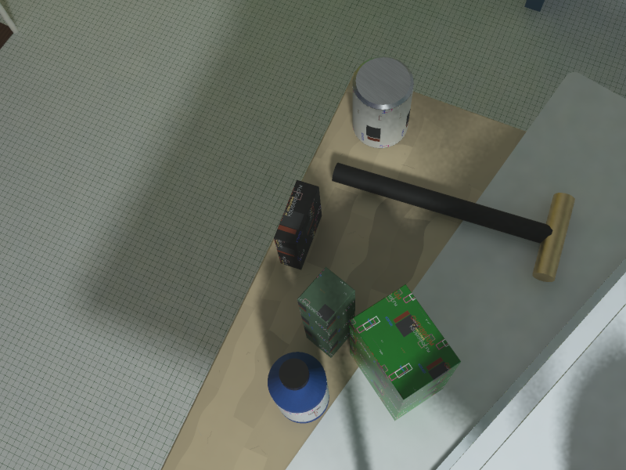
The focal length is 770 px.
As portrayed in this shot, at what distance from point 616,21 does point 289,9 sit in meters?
0.921

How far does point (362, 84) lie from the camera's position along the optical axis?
92.8cm

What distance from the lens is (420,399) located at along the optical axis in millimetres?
846

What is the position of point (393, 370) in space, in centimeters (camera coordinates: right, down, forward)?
(7.8, 13.2, 75.1)

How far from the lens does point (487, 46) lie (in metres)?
2.154

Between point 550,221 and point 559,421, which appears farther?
point 550,221

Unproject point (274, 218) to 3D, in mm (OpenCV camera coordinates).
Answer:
(-101, -42, 2004)

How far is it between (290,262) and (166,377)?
1026mm

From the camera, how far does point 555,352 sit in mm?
654

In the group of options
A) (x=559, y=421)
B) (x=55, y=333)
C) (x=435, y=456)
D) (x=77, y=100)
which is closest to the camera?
(x=559, y=421)

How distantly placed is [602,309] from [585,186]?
359 millimetres

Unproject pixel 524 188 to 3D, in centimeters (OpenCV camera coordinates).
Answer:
(27.2, -6.0, 98.9)

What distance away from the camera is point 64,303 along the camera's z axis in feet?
6.401

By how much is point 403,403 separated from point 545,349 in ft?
0.770

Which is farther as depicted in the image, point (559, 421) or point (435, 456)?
point (435, 456)

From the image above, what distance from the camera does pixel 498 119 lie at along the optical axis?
2.073 metres

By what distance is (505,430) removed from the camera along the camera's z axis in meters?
0.634

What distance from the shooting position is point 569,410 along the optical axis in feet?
1.279

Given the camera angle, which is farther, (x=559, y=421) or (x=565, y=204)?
(x=565, y=204)

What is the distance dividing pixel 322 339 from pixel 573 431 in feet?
1.601

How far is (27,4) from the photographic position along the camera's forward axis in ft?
7.482

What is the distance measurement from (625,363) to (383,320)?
38.4cm

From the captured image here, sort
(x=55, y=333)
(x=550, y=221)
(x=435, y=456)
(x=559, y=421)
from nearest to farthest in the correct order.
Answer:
(x=559, y=421) < (x=435, y=456) < (x=550, y=221) < (x=55, y=333)
